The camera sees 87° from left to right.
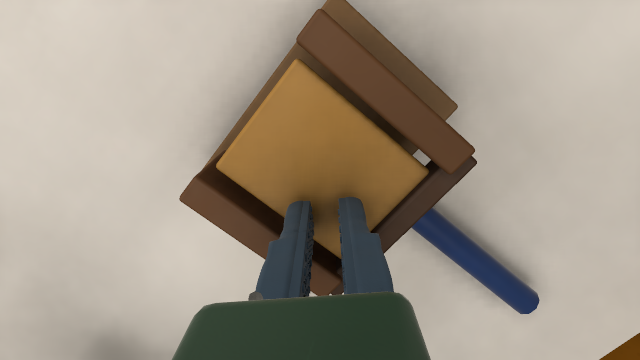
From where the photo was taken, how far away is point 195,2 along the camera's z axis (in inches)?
8.35

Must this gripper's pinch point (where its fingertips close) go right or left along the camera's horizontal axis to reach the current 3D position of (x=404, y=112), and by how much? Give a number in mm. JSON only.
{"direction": "right", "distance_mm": 33}

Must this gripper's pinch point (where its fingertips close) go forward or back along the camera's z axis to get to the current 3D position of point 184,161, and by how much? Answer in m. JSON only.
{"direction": "forward", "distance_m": 0.080}

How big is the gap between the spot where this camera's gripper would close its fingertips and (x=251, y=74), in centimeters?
11.5

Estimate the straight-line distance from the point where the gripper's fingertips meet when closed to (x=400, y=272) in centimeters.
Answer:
13.8

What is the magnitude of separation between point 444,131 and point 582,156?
162mm

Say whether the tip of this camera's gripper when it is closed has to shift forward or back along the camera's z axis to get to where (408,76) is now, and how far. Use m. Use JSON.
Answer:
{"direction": "forward", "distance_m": 0.034}

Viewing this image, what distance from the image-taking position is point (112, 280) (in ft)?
0.94

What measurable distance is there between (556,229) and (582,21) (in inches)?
5.74

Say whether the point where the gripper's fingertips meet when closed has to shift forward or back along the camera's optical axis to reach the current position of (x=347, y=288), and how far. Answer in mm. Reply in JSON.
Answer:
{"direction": "back", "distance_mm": 68}

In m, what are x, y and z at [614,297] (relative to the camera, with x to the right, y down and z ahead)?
(0.242, 0.097, 0.280)

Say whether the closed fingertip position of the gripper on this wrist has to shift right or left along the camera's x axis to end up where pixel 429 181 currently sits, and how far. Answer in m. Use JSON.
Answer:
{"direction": "right", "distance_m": 0.048}

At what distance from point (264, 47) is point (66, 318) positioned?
0.956 feet

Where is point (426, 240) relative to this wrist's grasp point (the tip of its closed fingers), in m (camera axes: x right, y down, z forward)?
(0.080, 0.030, 0.098)

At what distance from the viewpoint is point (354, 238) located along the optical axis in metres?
0.12

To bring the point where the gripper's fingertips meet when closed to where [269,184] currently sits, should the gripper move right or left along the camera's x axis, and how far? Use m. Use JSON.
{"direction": "left", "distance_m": 0.027}

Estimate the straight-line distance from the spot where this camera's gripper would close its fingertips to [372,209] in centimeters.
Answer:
2.3

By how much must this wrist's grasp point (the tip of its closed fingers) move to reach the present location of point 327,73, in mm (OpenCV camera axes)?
(2, -80, 34)

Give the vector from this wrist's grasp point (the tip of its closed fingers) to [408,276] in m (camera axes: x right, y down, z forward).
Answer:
(0.069, 0.062, 0.110)

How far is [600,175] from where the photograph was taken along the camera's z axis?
0.803 ft
